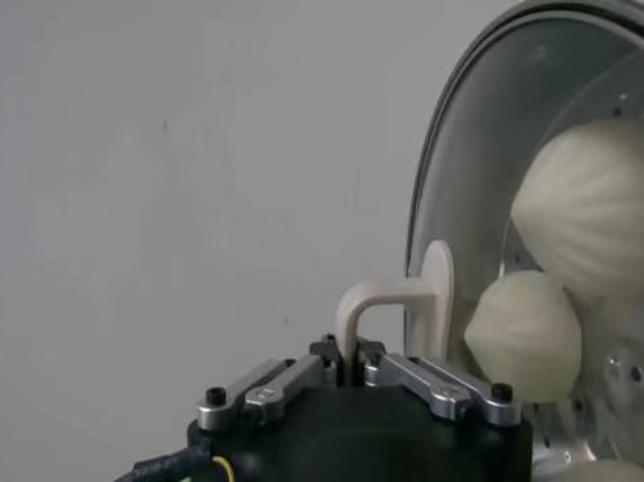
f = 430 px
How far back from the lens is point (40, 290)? approximately 49.6 cm
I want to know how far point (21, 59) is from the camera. approximately 44.9 cm
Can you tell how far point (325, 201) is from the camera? approximately 49.9 cm
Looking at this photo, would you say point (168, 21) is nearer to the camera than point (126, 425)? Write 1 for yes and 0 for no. 1
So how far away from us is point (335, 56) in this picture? approximately 46.8 cm
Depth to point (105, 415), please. approximately 52.9 cm
